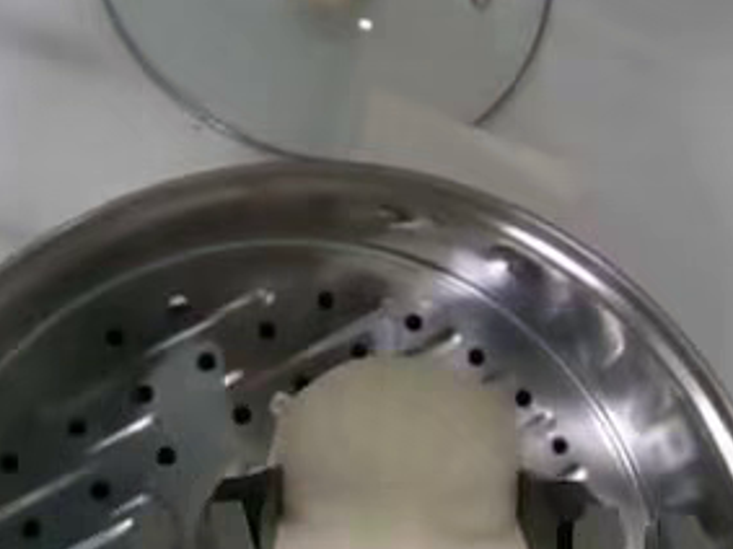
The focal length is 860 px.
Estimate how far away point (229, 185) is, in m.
0.252
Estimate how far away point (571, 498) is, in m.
0.210
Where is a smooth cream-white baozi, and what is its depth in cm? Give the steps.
Location: (394, 472)
Edges: (281, 463), (519, 463)
Size in pixels = 519 - 281 = 238 px
Real size: about 6.4 cm
Depth = focal length * real size / size in pixels = 860 * 6.4 / 238 = 23.1 cm
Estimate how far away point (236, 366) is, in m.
0.309
